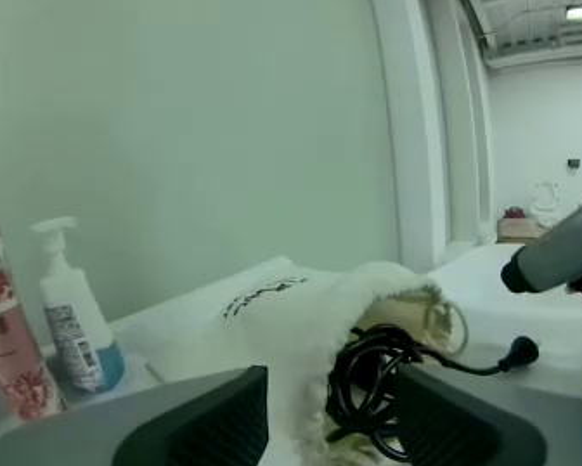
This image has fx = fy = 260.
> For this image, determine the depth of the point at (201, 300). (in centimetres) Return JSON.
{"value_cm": 35.7}
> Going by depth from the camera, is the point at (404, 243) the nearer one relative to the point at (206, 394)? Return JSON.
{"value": false}
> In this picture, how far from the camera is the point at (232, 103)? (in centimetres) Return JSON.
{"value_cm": 55.3}
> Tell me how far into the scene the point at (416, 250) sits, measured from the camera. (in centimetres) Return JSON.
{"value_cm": 109.6}
